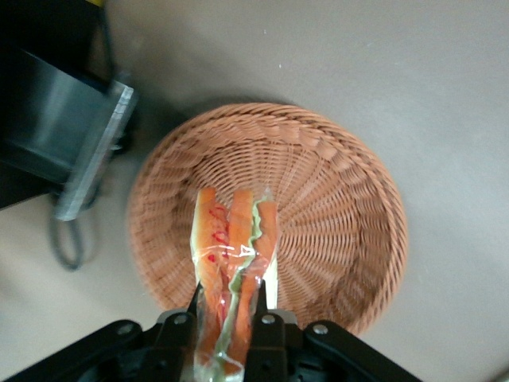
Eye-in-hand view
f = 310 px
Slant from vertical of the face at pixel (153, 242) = 39 degrees
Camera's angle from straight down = 19 degrees
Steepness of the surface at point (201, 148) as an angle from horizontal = 63 degrees
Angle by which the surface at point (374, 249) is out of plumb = 27 degrees
